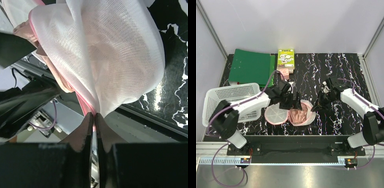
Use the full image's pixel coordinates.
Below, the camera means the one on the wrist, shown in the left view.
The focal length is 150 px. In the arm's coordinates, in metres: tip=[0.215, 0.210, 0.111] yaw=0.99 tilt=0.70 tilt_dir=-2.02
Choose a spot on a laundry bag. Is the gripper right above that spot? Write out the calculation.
Laundry bag: at (125, 58)
Spot straight below the gripper: (118, 89)
Error right in the picture ≈ -0.005 m, ignoring height (the point only appears right of the landing spot because of the viewpoint)
Error up in the picture ≈ 0.030 m
Picture right, in the arm's axes = (cos(yaw), sin(yaw)) = (cos(0.99), sin(0.99)) = (0.549, 0.836)
Picture up, in the arm's axes = (-sin(yaw), cos(yaw)) = (-0.836, 0.549)
Move = error right × picture right + error up × picture up = -0.005 × (0.549, 0.836) + 0.030 × (-0.836, 0.549) = (-0.028, 0.012) m
New position = tip + move = (0.215, 0.210) + (-0.028, 0.012) = (0.187, 0.222) m
Length of the move = √((-0.028)² + 0.012²) = 0.030 m
Lined up (within 0.02 m)? 0.030 ≥ 0.02, so no
